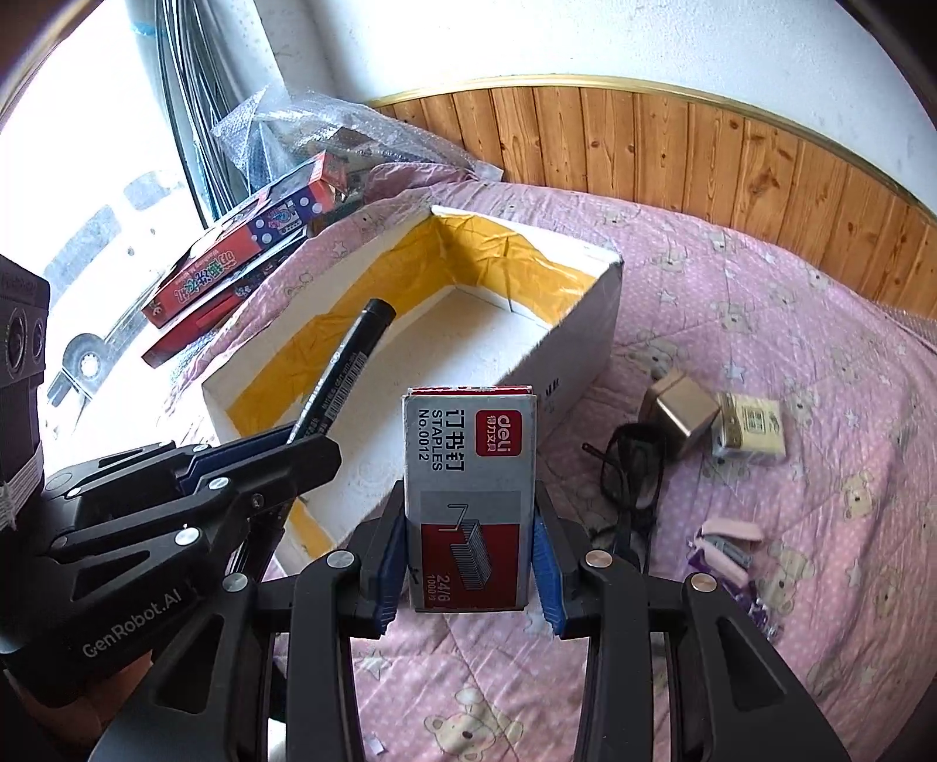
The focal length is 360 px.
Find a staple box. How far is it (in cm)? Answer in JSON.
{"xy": [469, 443], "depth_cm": 10.0}
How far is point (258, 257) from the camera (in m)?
0.54
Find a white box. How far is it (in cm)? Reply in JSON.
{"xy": [496, 302], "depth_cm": 40.7}
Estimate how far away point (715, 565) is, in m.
0.19
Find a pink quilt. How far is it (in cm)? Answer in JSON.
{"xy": [720, 305], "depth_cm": 34.7}
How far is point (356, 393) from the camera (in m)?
0.38
